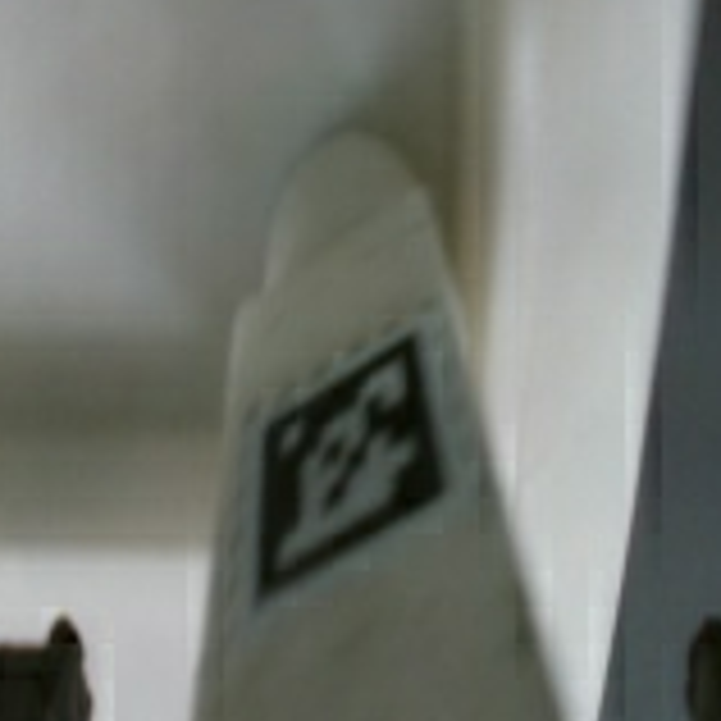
Comparing the point at x=79, y=6 with the point at x=632, y=563, the object at greater depth is the point at x=632, y=563.
Subtracting the depth of the point at x=271, y=659 from that of the point at x=79, y=139 gives 6 cm.
The camera sees the point at x=152, y=271 at a depth of 14 cm.
The estimated depth of the point at x=590, y=632 from the camera is 13 cm.
The depth at the point at x=15, y=143 is 13 cm.
